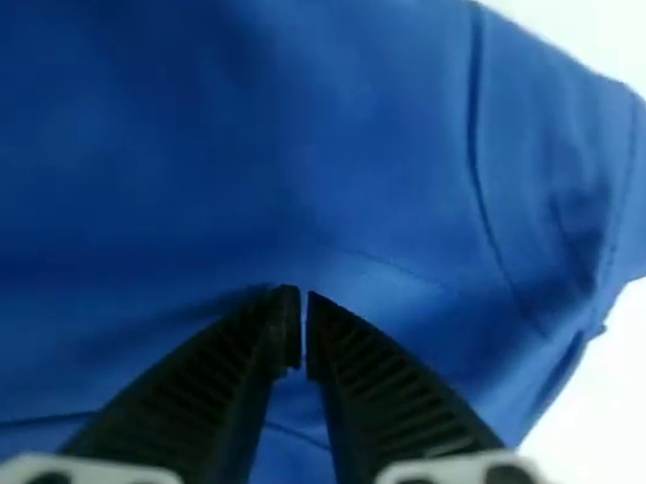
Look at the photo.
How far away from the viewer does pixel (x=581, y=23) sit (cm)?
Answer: 14.4 cm from the camera.
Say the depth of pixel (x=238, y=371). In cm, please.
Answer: It's 10.4 cm away.
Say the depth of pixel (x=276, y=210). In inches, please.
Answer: Close to 5.3 in.
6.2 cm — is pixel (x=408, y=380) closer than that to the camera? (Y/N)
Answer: N
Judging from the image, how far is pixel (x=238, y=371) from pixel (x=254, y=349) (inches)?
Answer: Roughly 0.3 in in a straight line.
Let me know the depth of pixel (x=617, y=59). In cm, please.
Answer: 14.7 cm or so.
